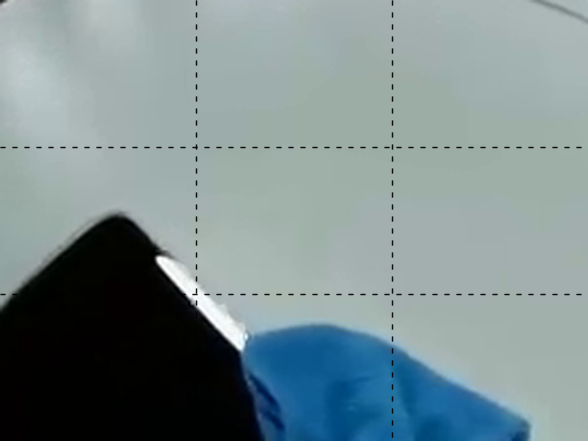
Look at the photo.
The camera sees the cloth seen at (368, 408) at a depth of 0.114 metres.
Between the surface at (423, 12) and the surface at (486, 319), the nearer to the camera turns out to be the surface at (486, 319).
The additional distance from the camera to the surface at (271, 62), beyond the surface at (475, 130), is 0.067 metres.
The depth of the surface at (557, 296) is 0.151 metres.
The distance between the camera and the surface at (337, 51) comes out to 0.275 metres.
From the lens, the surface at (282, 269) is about 0.181 metres away.
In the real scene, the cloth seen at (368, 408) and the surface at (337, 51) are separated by 0.219 metres, point to point.
